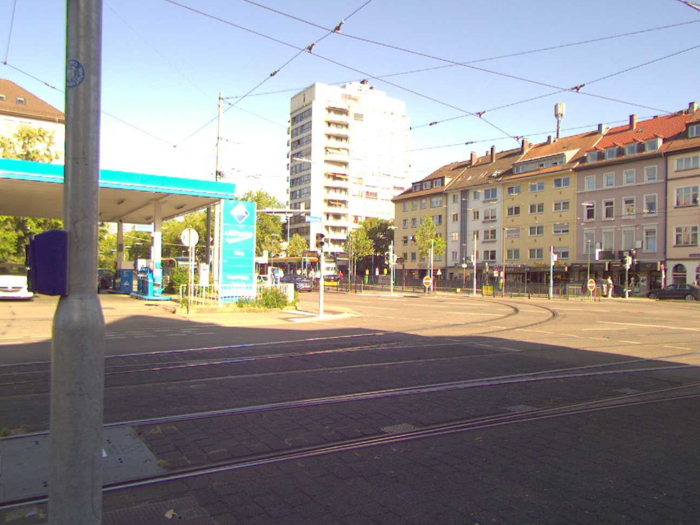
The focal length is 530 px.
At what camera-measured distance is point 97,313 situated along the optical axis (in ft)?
51.1

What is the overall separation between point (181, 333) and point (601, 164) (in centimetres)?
6181

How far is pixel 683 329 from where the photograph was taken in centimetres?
1460

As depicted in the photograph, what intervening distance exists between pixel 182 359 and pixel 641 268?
61142 millimetres

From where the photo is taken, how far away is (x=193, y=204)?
27.6 meters

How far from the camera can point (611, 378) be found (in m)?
7.26

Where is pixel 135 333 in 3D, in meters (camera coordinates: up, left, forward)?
(-1.54, 4.84, 11.64)

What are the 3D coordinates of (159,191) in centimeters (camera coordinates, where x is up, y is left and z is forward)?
(310, 859, 2345)

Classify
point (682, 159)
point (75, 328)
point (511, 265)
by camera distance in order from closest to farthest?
point (75, 328)
point (682, 159)
point (511, 265)

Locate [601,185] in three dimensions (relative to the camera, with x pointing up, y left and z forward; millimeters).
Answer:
(8408, -28445, 63090)

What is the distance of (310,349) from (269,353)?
836 mm

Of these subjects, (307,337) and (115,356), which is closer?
(115,356)

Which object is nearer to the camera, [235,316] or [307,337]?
[307,337]

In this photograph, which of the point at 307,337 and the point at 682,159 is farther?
the point at 682,159

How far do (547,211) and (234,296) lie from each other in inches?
2284

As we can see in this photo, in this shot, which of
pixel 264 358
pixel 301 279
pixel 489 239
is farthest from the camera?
pixel 489 239

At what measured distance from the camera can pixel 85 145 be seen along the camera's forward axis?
5.33ft

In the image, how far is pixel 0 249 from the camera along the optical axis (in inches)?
1669

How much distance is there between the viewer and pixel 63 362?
24.1 ft

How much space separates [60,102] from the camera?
153cm

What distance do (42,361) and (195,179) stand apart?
54.4 feet

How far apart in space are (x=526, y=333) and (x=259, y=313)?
844cm

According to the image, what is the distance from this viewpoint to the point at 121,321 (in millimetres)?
14250
